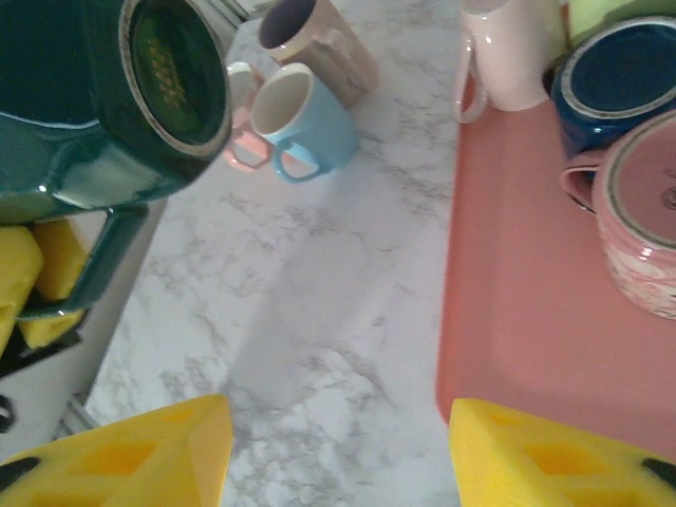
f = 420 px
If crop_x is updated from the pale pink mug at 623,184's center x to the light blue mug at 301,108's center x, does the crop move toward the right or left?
left
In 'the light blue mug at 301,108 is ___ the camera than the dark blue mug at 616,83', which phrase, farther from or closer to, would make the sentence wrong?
closer to
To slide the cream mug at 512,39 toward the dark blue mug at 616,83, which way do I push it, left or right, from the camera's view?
right
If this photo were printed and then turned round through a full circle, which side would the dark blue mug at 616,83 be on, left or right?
right
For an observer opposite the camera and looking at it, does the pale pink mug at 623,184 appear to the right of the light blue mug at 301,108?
no
